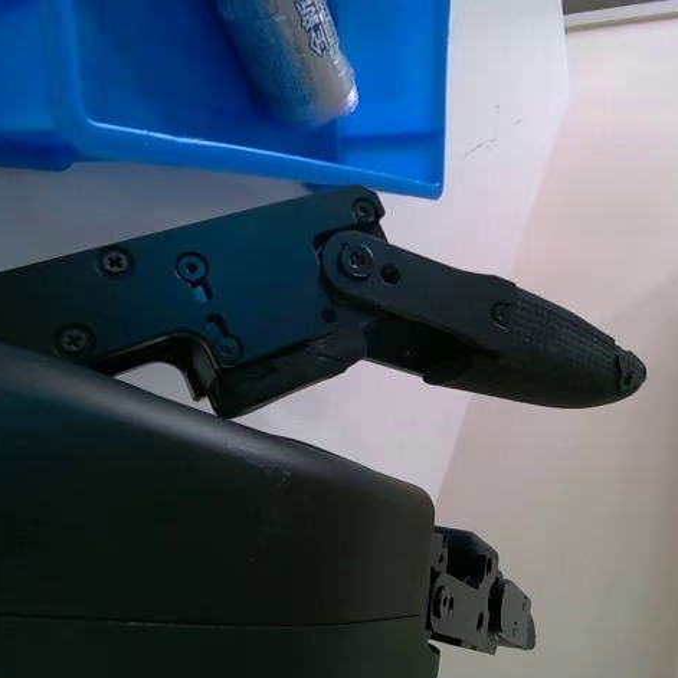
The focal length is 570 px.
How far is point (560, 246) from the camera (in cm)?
103.0
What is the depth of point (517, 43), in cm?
64.5
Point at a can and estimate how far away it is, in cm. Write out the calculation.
Location: (287, 42)
Edges: (246, 71), (338, 36)
Apparent size = sqrt((338 - 246)^2 + (71 - 36)^2) = 98 px
Physical size: about 4.6 cm
Depth = focal length * physical size / apparent size = 570 * 4.6 / 98 = 26.8 cm
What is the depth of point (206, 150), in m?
0.18
